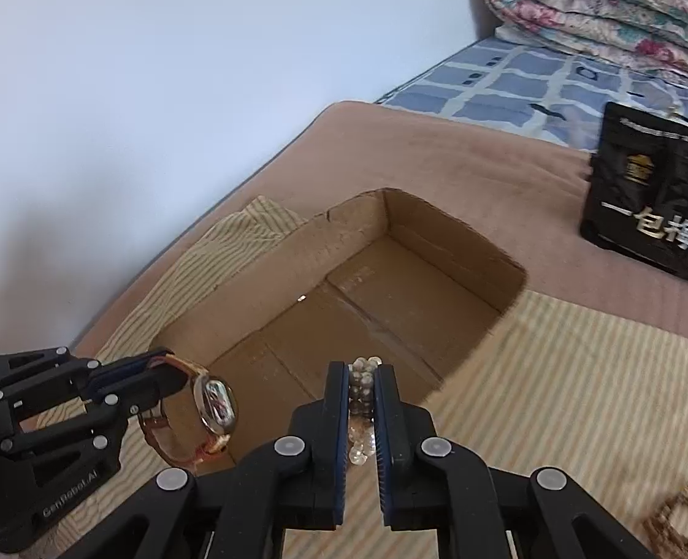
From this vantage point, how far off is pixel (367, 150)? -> ~50.0 cm
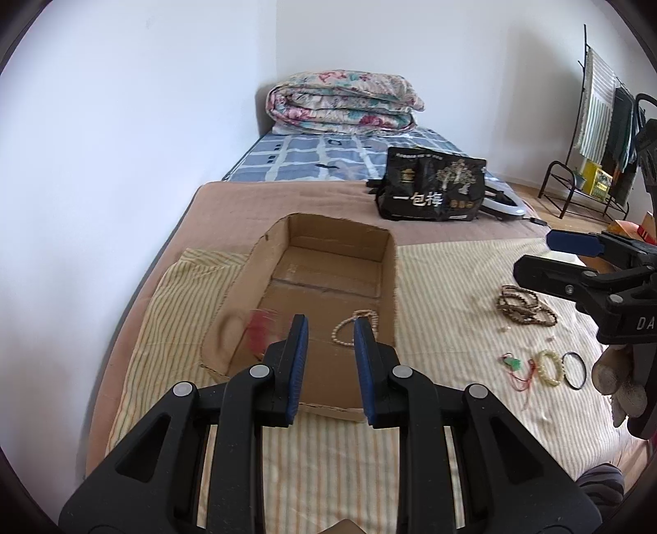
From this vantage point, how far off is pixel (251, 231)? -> ~45.1 cm
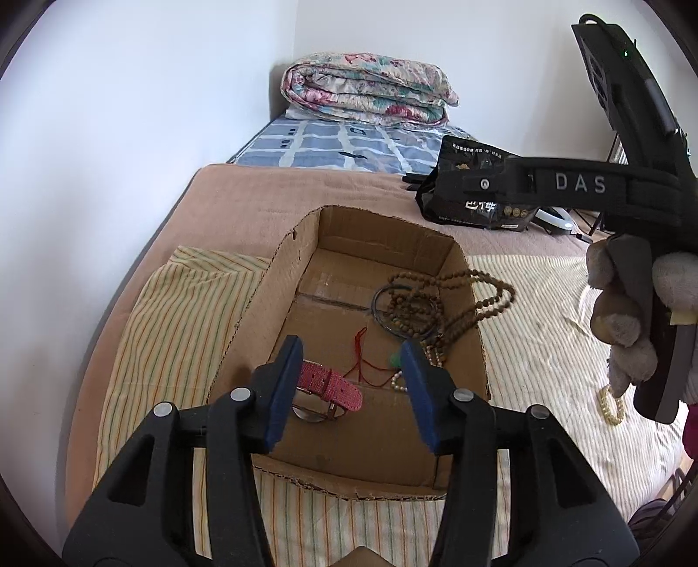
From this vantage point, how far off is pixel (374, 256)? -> ~31.8 cm
